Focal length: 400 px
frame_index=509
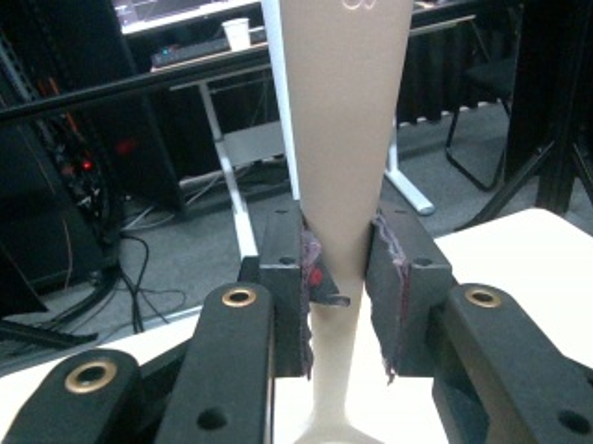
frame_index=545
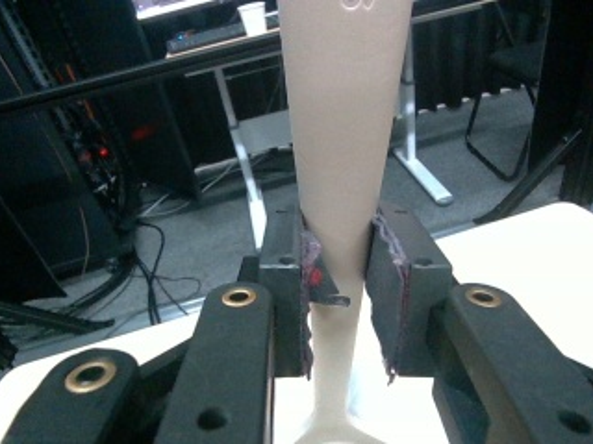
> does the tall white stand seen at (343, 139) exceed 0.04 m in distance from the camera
yes
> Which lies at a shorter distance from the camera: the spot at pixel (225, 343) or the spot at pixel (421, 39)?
spot at pixel (225, 343)
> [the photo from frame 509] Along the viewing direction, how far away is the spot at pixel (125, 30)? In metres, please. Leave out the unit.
1.314
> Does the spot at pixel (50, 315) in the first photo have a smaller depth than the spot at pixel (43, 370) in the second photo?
no
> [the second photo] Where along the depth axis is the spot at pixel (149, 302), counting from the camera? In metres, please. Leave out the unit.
1.407
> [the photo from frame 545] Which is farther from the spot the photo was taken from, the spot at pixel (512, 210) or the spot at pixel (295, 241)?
spot at pixel (512, 210)
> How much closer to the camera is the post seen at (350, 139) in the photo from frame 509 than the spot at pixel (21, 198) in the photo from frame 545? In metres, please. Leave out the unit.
1.232
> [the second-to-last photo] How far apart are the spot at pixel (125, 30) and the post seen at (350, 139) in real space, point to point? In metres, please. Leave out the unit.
1.491
